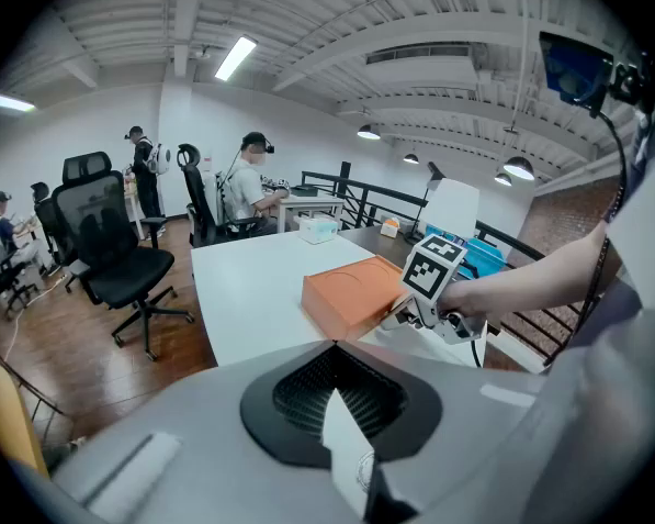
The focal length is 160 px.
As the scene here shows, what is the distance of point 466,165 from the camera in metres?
3.052

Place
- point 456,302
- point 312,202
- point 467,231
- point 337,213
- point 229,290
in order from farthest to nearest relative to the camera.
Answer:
point 337,213, point 312,202, point 467,231, point 229,290, point 456,302

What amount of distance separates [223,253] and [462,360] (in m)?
0.721

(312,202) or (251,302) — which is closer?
(251,302)

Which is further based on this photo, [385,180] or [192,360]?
[385,180]

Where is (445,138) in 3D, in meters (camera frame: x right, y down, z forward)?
(2.706, -2.821, 2.795)

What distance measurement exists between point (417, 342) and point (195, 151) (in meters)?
1.448

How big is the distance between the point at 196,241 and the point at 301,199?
92.2 cm

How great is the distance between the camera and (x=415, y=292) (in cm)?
22.8

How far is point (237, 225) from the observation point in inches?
44.47

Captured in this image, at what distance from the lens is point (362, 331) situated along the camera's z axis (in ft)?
0.991

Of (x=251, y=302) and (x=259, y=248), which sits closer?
(x=251, y=302)

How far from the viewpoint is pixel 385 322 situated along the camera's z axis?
31.8 centimetres

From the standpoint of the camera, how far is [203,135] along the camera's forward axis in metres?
2.020

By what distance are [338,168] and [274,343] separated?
13.698ft

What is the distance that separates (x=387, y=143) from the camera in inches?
163.25

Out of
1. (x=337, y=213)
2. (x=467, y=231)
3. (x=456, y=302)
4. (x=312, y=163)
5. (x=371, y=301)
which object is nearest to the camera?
(x=456, y=302)

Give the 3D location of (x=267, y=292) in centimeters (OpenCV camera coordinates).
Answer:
(-14.6, 7.4, 38.2)

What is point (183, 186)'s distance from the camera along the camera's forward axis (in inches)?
92.07

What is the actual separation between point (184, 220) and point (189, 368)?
306.7cm

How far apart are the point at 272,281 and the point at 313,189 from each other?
4.490 feet

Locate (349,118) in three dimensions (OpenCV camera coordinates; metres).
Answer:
(0.536, -3.492, 3.267)

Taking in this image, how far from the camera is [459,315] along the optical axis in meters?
0.202
